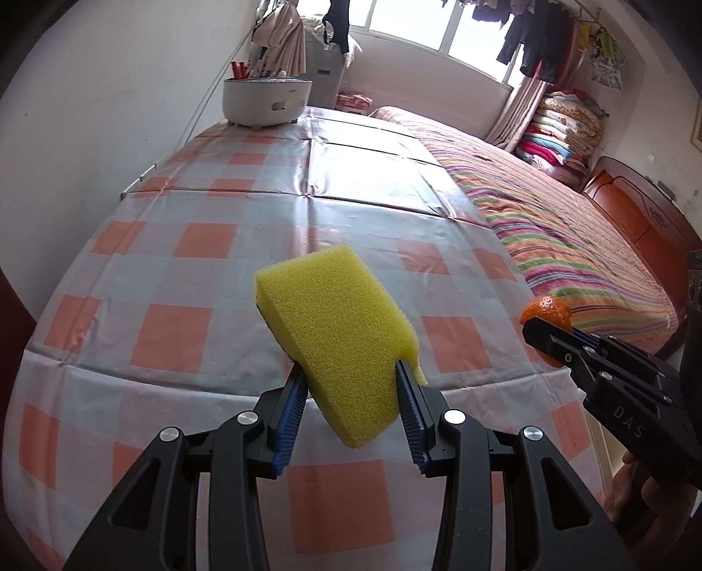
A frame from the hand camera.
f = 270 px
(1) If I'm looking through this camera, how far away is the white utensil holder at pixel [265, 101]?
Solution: The camera is 17.0 in from the white utensil holder at pixel [265, 101].
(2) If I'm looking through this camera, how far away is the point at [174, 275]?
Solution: The camera is 7.6 in from the point at [174, 275].
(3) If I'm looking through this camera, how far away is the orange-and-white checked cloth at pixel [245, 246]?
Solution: The camera is 9.3 in from the orange-and-white checked cloth at pixel [245, 246].
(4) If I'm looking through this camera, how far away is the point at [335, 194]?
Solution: The camera is 13.3 in from the point at [335, 194].
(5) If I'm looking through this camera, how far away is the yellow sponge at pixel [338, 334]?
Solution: The camera is 4.6 in from the yellow sponge at pixel [338, 334].
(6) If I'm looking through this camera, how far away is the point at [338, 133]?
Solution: The camera is 21.7 in from the point at [338, 133].
